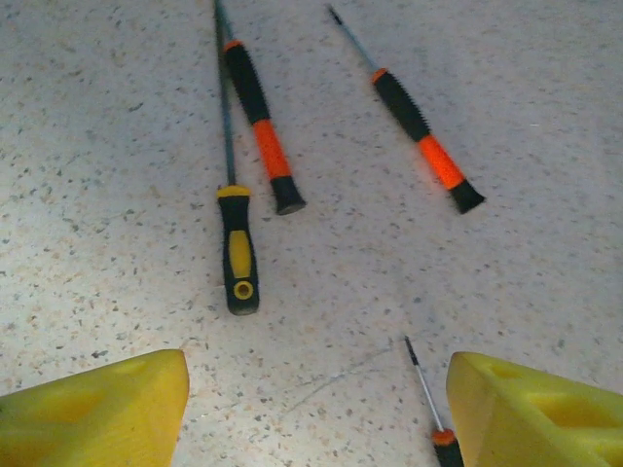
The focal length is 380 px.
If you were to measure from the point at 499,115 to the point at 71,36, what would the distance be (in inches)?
9.74

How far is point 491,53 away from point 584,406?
24.3cm

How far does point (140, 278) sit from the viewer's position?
0.177 meters

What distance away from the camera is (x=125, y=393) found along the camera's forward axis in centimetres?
6.8

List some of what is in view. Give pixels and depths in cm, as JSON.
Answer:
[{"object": "small orange-black screwdriver", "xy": [428, 399], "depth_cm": 19.6}, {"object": "yellow-black screwdriver", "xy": [237, 248], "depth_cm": 17.5}]

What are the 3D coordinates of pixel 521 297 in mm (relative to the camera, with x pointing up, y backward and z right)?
(-38, -220, 123)

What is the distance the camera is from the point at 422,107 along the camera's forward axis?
0.746 ft

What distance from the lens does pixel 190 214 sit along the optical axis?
187 millimetres

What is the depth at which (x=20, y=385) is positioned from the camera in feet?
0.521

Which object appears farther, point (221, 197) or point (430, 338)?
point (430, 338)

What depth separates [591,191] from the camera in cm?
24.5

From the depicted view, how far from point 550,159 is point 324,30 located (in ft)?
0.539

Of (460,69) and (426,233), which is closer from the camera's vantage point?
(426,233)

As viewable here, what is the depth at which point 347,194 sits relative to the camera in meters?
0.207

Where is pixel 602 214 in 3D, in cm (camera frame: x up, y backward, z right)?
(1.2, -24.4, 18.9)

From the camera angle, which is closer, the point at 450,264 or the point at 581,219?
the point at 450,264

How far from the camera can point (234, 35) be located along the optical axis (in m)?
0.209

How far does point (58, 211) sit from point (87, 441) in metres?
0.151
